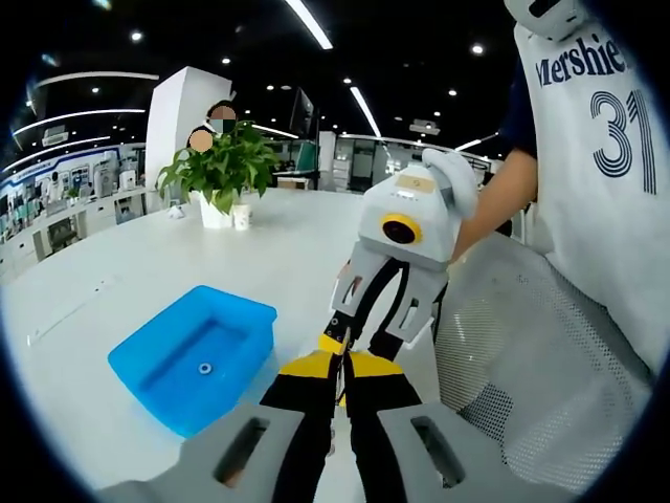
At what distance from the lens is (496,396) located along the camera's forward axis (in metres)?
0.16

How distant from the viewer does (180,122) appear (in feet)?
6.72

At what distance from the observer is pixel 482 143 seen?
4.24 m

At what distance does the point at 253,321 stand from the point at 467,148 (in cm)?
631.6

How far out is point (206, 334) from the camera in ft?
0.76

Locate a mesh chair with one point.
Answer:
(523,357)

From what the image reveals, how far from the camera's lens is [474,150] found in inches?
185.19

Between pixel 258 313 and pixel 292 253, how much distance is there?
0.955 feet

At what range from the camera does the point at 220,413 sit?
0.13 meters

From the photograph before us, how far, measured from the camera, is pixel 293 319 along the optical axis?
0.963ft

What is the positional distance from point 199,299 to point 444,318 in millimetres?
342

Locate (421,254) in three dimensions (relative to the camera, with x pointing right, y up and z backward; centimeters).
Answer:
(5.9, 0.0, -15.2)

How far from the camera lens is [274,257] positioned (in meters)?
0.48

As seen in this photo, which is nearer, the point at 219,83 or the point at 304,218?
the point at 304,218

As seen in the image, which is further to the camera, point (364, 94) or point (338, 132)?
point (338, 132)

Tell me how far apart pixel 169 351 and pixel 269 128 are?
5.56 m

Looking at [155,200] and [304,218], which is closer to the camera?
[304,218]

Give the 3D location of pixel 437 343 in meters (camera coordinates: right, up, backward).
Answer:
(0.136, -0.125, -0.270)

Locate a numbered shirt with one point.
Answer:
(597, 137)
